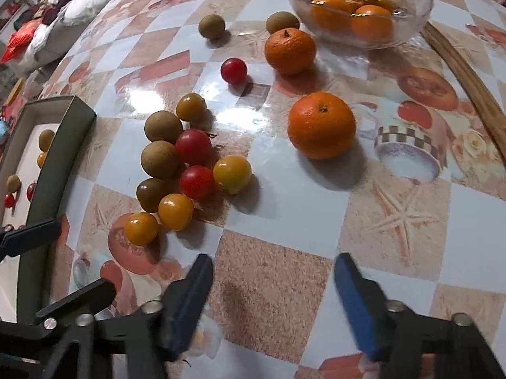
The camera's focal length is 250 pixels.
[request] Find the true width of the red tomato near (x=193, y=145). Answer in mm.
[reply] 21
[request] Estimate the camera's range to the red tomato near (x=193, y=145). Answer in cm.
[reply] 14.0
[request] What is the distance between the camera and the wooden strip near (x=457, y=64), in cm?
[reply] 13.5
